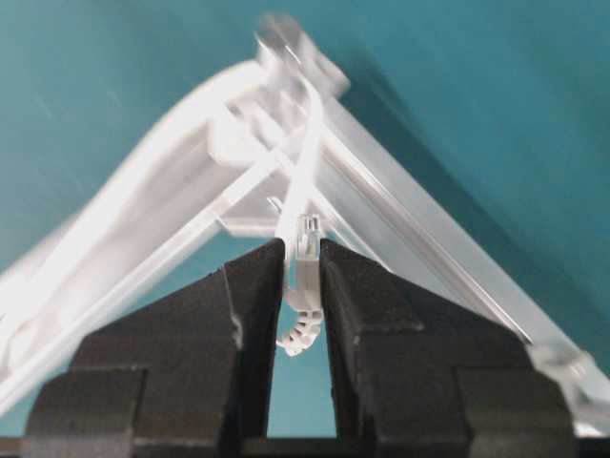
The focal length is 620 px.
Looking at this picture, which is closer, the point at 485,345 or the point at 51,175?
the point at 485,345

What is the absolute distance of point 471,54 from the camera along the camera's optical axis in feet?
0.823

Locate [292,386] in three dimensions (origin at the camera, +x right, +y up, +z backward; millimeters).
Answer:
(-4, -54, -227)

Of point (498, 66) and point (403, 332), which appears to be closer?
point (403, 332)

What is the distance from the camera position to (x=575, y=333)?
0.782 ft

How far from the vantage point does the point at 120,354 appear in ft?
0.267

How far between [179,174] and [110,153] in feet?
0.098

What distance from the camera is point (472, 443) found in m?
0.069

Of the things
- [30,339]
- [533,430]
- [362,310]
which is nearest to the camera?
[533,430]

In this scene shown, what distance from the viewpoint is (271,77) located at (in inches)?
8.30

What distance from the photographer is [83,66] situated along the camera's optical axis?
0.774 feet

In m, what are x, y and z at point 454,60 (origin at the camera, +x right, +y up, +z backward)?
(0.061, 0.071, -0.250)

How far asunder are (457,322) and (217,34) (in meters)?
0.184

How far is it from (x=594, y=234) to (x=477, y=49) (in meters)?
0.087

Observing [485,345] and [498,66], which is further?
[498,66]

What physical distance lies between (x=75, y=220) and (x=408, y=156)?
128 mm

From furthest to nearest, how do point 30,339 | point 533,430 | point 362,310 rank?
point 30,339
point 362,310
point 533,430

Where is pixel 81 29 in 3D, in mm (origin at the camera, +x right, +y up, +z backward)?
(-85, 80, -238)

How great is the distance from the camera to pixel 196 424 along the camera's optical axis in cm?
7.0

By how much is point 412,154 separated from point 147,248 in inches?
4.24

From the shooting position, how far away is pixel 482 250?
22.2 centimetres

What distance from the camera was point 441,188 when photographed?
24.4 centimetres
